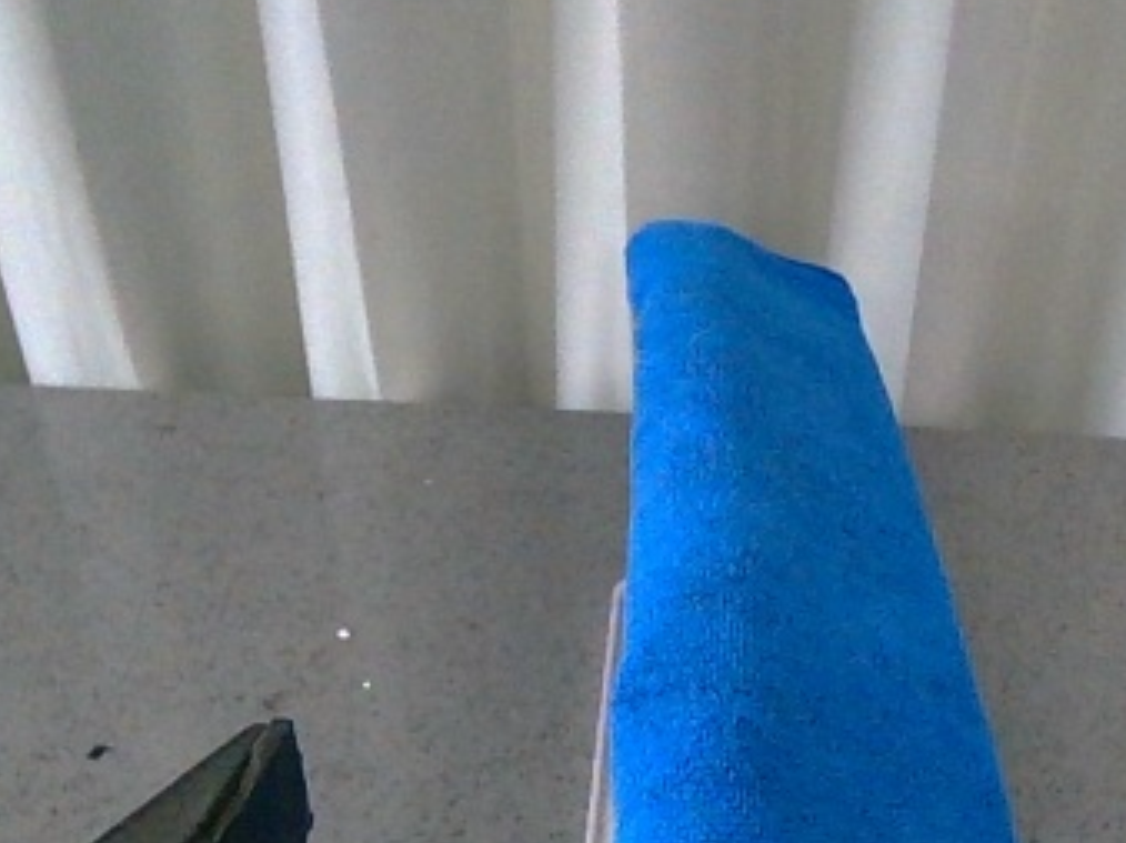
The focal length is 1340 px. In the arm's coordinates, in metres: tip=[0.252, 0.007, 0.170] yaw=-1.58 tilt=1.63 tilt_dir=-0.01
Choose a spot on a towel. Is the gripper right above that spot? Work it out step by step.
Towel: pixel (794, 648)
Where the gripper would land: below the picture
Offset right in the picture ≈ 0.018 m
Offset up in the picture ≈ 0.215 m
Picture right, in the arm's axes = (cos(yaw), sin(yaw)) = (cos(-1.58), sin(-1.58)) = (-0.009, -1.000)
Picture up, in the arm's axes = (-sin(yaw), cos(yaw)) = (1.000, -0.009)
Move = offset right · picture right + offset up · picture up = 0.018 · (-0.009, -1.000) + 0.215 · (1.000, -0.009) = (0.215, -0.020) m
Goal = tip + move = (0.252, 0.007) + (0.215, -0.020) = (0.467, -0.013) m
Length of the move = √(0.215² + (-0.020)²) = 0.216 m
Lined up (within 0.02 m)? 0.216 ≥ 0.02, so no
